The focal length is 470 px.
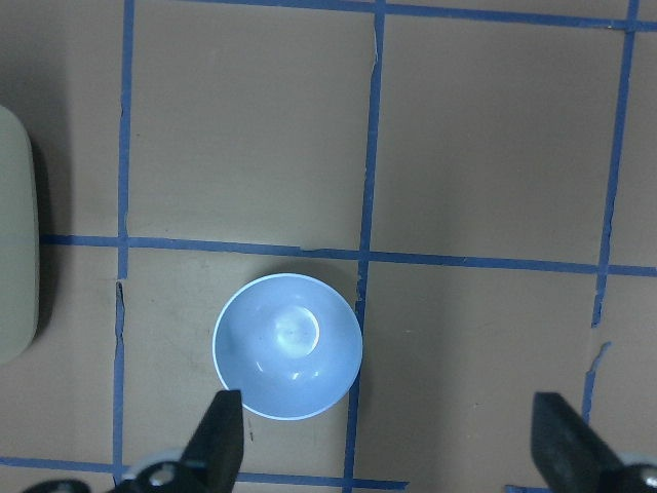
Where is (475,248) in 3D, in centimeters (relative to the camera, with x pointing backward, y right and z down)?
(-48.5, 14.6, 0.2)

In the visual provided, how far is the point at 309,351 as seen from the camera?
1.627ft

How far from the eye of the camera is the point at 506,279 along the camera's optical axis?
0.49m

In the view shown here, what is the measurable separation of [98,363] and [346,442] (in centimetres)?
27.6

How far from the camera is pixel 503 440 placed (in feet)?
1.65

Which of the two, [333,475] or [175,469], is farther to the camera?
[333,475]

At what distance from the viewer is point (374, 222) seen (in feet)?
1.59

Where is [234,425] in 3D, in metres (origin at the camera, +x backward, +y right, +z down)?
(-0.138, -0.029, 0.052)

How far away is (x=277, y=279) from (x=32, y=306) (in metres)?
0.25

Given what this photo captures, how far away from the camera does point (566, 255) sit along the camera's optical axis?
0.48 meters

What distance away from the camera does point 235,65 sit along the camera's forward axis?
472mm

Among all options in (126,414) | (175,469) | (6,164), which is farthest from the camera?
(126,414)

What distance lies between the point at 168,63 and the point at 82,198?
0.16 meters

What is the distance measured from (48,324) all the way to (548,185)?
0.54m

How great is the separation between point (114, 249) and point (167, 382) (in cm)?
15.1

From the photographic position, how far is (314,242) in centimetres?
48.9

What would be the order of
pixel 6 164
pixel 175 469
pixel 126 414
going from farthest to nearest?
pixel 126 414, pixel 6 164, pixel 175 469

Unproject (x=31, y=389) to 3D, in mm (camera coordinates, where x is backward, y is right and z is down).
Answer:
(-504, -322, 154)

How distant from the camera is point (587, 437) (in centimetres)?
11.8

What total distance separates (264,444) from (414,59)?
0.43 metres

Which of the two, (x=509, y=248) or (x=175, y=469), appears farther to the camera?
(x=509, y=248)

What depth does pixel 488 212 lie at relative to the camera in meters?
0.48
